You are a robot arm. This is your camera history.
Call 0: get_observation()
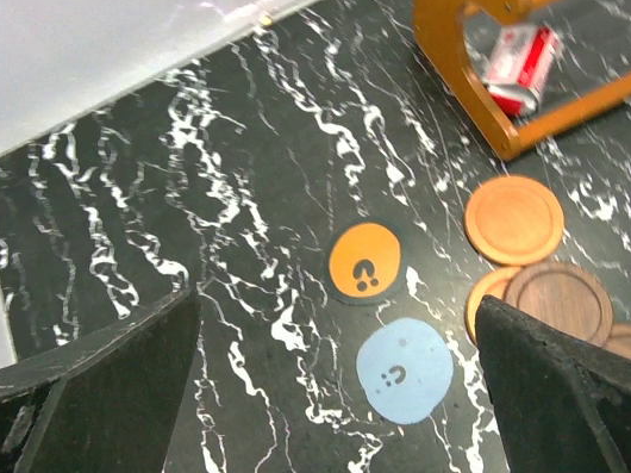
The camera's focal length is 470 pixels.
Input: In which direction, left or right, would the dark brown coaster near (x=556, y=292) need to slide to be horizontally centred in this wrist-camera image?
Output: left
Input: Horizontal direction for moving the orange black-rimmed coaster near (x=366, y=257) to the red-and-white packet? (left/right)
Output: right
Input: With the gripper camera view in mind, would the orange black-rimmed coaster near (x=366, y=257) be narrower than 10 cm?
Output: yes
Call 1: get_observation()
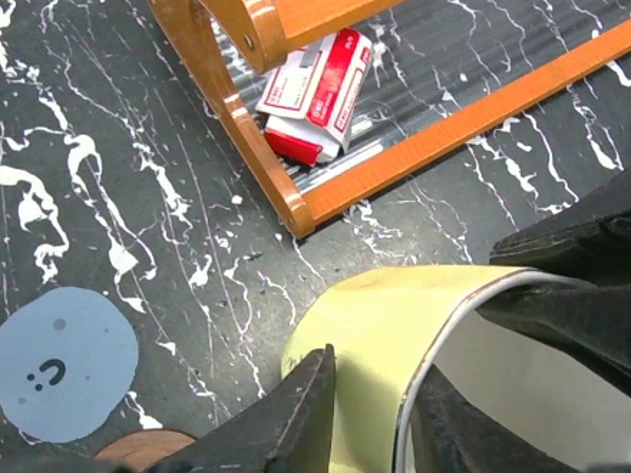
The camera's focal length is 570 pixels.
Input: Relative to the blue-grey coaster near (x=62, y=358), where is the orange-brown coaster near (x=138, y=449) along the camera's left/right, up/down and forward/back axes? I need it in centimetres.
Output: 4.7 cm to the right, then 5.2 cm down, then 0.4 cm back
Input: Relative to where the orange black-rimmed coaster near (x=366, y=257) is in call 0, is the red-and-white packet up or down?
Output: up
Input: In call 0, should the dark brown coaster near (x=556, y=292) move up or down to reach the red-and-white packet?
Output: up
